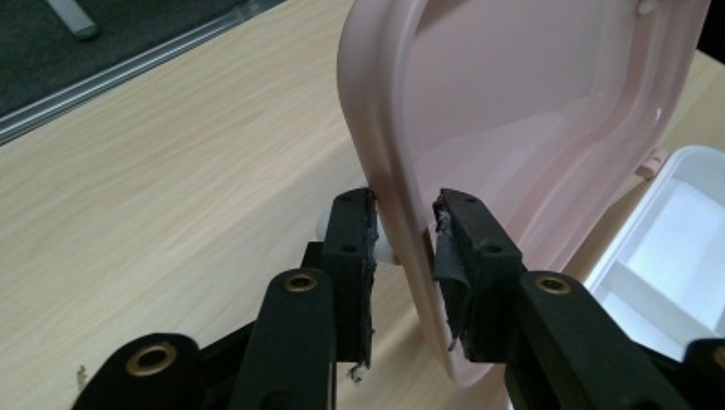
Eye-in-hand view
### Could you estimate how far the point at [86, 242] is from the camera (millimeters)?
roughly 309 millimeters

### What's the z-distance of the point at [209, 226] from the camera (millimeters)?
roughly 324 millimeters

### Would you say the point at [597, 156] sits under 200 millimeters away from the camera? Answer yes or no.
no

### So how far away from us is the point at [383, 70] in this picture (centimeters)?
roughly 8.3 centimeters

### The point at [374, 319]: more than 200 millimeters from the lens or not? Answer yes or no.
yes

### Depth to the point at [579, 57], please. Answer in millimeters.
roughly 208 millimeters

